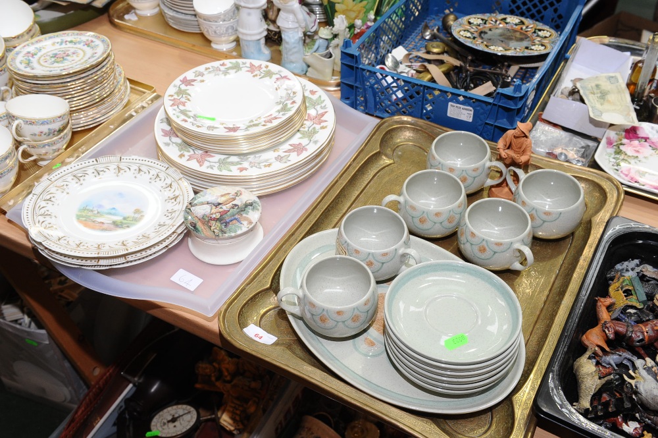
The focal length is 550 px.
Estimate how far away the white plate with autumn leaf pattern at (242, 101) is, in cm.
124.6
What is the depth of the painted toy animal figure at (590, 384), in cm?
79.1
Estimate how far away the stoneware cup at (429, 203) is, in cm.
100.6
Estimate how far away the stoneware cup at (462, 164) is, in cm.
111.5
